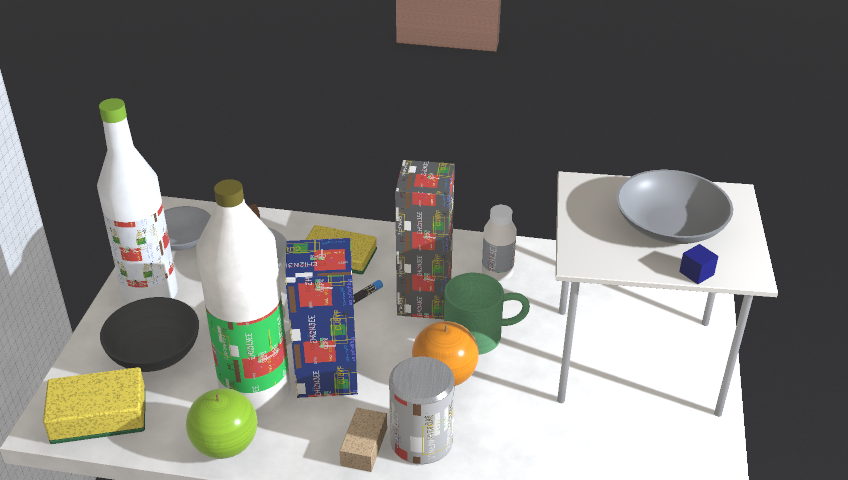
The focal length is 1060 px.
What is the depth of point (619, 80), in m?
3.31
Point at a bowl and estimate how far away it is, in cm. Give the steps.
Location: (674, 206)
Opposite edges: (618, 207), (732, 207)
Apparent span = 732 - 618 = 114 px
Real span ≈ 13.0 cm
Depth = focal length · real span / apparent span = 1060 · 13.0 / 114 = 120.9 cm
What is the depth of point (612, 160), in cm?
295.5
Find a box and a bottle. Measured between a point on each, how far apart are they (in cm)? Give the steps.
Box: pixel (363, 439), depth ≈ 122.7 cm
Bottle: pixel (244, 301), depth ≈ 117.9 cm
Offset across the image ≈ 20.8 cm
Depth offset = 122.7 - 117.9 = 4.8 cm
Total distance = √(offset across the image² + depth offset²) = √(20.8² + 4.8²) = 21.3 cm
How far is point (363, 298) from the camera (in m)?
1.46
